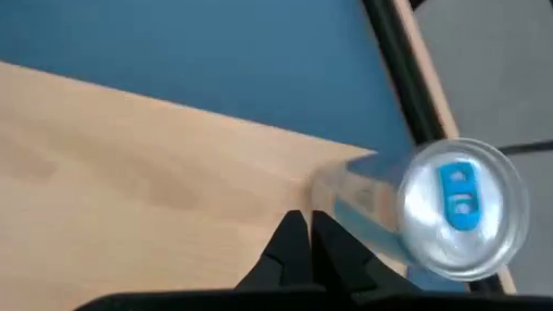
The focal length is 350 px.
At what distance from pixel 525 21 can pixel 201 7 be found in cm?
151.2

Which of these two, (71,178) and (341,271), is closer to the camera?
(341,271)

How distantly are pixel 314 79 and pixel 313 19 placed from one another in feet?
0.177

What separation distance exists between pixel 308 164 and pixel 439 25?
4.144 ft

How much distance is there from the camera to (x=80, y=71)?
0.268 metres

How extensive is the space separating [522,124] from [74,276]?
1.492 metres

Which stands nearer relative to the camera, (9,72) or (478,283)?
(9,72)

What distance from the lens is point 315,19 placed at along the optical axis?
0.305m

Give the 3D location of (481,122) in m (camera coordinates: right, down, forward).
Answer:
(0.735, -0.118, 1.259)

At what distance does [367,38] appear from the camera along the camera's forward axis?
12.20 inches

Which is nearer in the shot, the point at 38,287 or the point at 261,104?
the point at 38,287

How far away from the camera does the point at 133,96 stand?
9.55 inches

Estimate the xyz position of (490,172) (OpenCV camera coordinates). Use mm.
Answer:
(78, 6, 128)

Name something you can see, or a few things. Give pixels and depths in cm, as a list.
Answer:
- silver can [455, 211]: 12.6 cm

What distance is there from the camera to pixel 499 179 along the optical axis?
12.8cm

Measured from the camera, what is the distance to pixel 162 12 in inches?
11.19

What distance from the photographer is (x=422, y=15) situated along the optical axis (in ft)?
4.184

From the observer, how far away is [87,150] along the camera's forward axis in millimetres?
233
